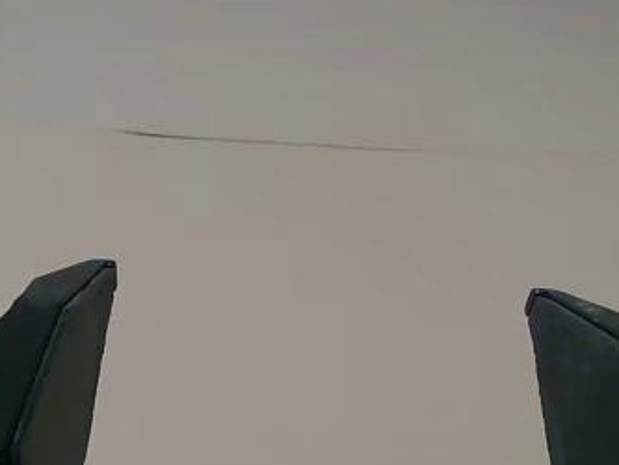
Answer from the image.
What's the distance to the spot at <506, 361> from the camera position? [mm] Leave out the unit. 250
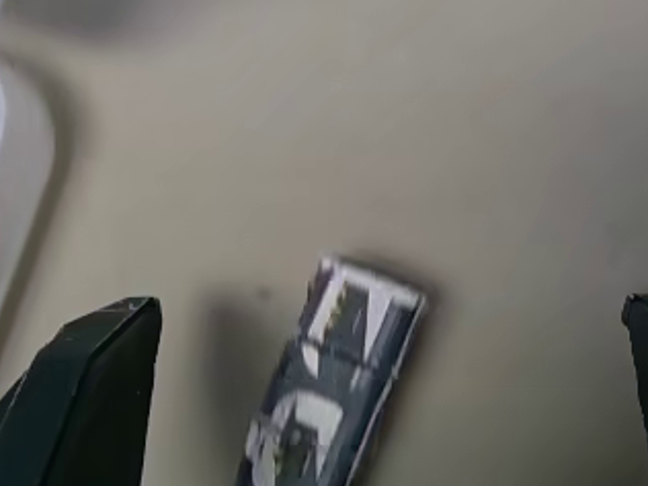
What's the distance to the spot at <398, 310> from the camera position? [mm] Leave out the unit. 118
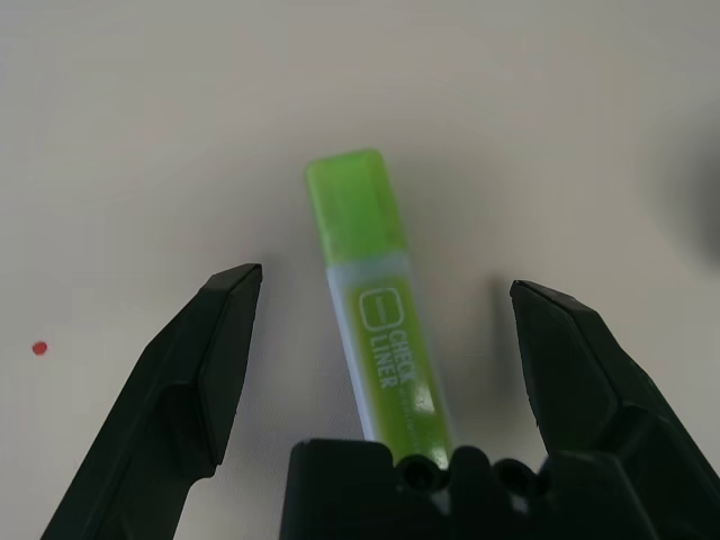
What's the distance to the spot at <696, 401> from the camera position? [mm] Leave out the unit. 125
